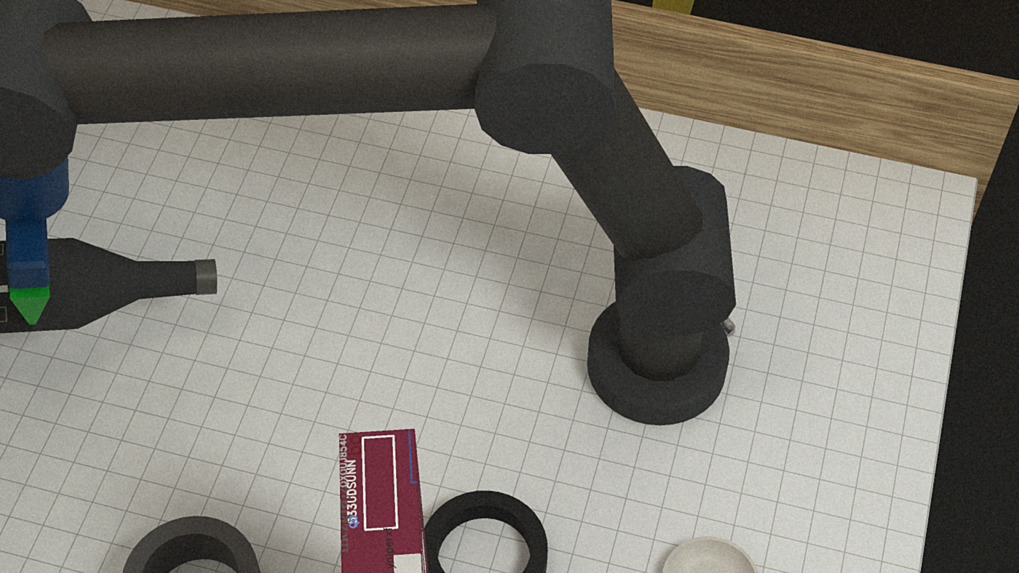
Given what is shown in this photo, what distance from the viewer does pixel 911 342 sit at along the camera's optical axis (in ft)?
4.820

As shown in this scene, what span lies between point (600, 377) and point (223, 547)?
1.141 ft

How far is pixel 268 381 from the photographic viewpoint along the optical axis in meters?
1.446

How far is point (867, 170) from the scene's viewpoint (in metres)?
1.581

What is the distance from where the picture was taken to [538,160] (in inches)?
62.50

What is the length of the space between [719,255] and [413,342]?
329 millimetres

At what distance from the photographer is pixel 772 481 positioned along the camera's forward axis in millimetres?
1390

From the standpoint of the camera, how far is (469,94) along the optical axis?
3.617 ft

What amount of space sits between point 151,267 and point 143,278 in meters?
0.013

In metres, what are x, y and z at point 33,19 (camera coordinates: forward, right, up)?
(1.127, -0.327, 0.183)

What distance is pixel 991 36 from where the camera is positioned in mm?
2603

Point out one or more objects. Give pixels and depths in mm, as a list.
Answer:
- bottle [100,284]: 1339 mm

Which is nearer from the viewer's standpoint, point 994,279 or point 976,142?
point 976,142

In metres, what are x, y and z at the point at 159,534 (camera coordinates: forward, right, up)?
(1.309, -0.279, -0.198)

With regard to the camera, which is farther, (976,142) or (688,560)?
(976,142)

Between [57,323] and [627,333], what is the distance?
46.9cm

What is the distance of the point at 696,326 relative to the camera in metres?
1.306

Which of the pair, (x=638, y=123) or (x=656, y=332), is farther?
(x=656, y=332)
